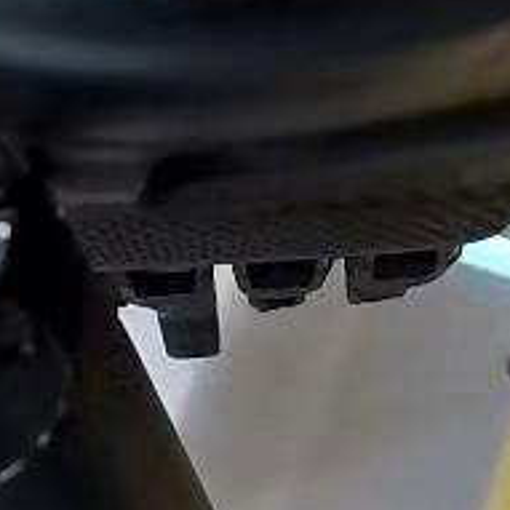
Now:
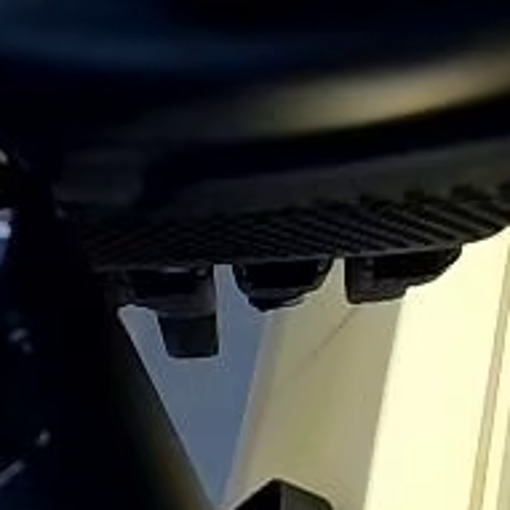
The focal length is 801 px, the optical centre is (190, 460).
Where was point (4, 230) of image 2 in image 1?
on the gripper
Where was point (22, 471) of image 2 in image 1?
on the gripper
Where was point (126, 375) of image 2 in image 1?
on the gripper
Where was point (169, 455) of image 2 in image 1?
on the gripper
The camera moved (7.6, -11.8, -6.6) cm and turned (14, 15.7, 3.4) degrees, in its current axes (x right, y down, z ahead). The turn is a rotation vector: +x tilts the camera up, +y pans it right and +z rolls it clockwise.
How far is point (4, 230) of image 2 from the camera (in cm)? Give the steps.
Same point in image 1: it moves with the camera, so can't triangulate
Depth by eye: about 5.4 cm
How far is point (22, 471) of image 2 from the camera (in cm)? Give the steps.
Same point in image 1: it moves with the camera, so can't triangulate
Depth by eye: about 5.6 cm
